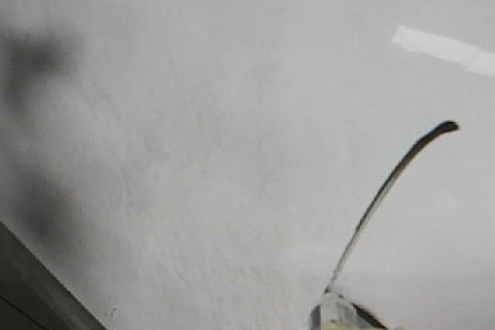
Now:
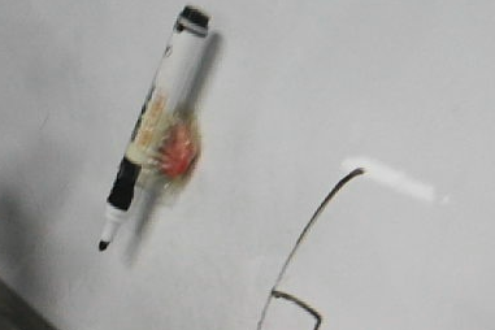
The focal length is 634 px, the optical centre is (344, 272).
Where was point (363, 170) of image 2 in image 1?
[458, 130]
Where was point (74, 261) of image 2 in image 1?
[86, 219]
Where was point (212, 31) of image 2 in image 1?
out of view
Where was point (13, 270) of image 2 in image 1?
[25, 222]
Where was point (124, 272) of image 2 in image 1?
[140, 240]
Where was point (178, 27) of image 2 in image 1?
out of view
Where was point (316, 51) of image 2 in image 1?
out of view
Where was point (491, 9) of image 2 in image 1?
out of view
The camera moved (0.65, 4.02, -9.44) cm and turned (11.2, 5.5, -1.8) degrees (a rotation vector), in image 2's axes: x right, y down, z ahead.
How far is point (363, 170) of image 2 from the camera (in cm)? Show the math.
In image 1: (458, 130)
Lens distortion: small
Corrected for the turn = (458, 130) rotated by (-11.2, -5.5, 1.8) degrees = (396, 260)
Shift in y = 260 - 170 = 90 px
Pixels from centre = 260 - 272 = -12 px
Depth = (focal length × move down - pixels from centre × move ahead) / shift = (634 × 4.02 - (-12) × (-9.44)) / 90 = (2548.68 - 113.28) / 90 = 2435.4 / 90 = 27.1 cm
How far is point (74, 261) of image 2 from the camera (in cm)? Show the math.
In image 1: (86, 219)
Lens distortion: small
Corrected for the turn = (86, 219) rotated by (-11.2, -5.5, 1.8) degrees = (11, 334)
Shift in y = 334 - 261 = 73 px
Pixels from centre = 334 - 272 = 62 px
Depth = (focal length × move down - pixels from centre × move ahead) / shift = (634 × 4.02 - 62 × (-9.44)) / 73 = (2548.68 - (-585.28)) / 73 = 3133.96 / 73 = 42.9 cm
